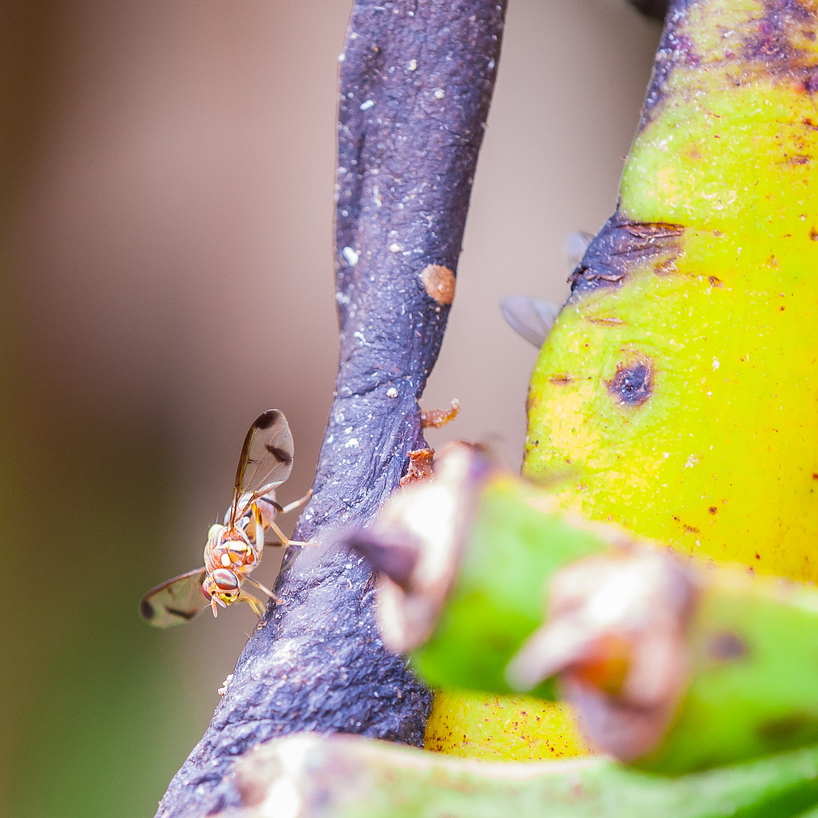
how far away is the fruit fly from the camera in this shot The camera is 5.6 cm from the fruit fly.
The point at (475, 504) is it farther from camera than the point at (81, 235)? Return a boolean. False
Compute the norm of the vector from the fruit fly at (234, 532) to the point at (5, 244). It's about 2.6 cm.
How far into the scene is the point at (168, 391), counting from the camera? Roughly 7.2 cm from the viewpoint.
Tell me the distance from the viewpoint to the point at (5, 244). That's 6.6 cm.
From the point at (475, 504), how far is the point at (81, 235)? The distance is about 5.6 cm.
